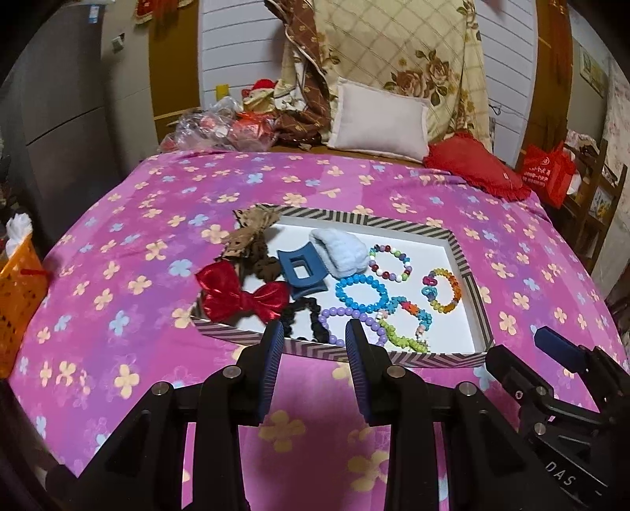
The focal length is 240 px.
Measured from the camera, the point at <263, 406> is 7 cm away.
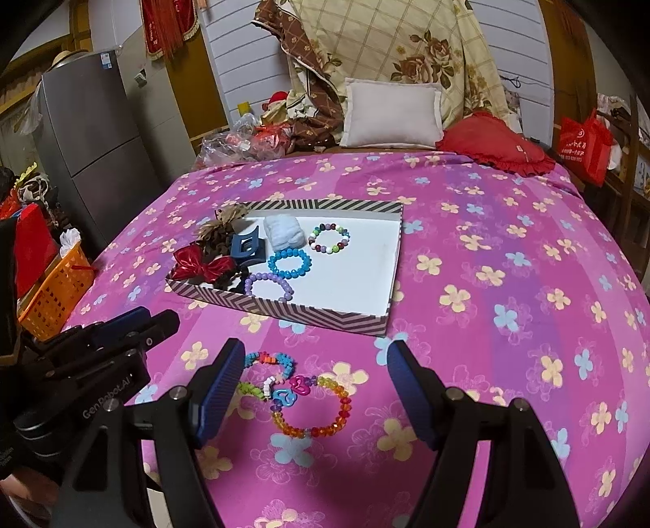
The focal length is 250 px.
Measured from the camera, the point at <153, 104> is 116 cm away.
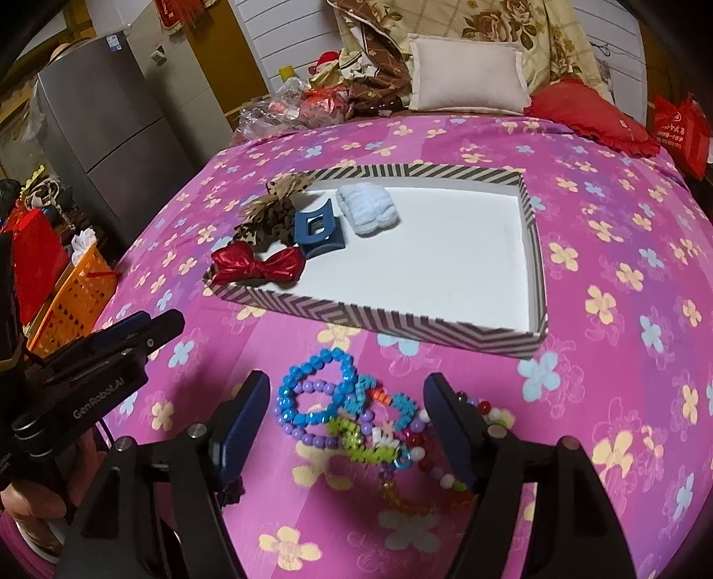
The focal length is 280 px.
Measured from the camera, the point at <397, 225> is 29 cm away.
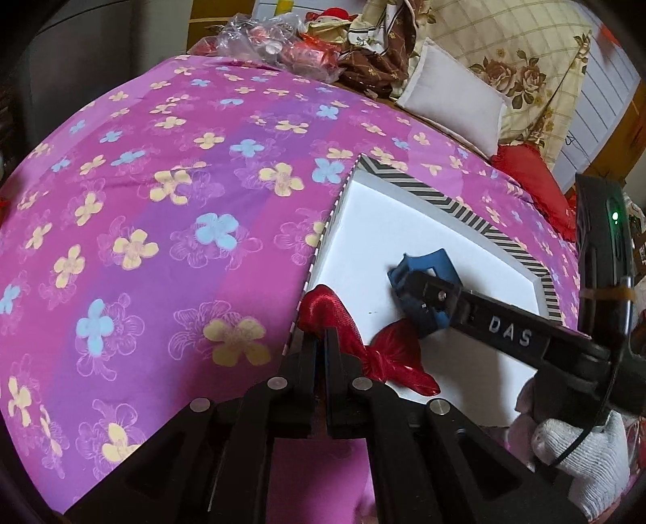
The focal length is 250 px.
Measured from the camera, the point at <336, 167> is 26 cm away.
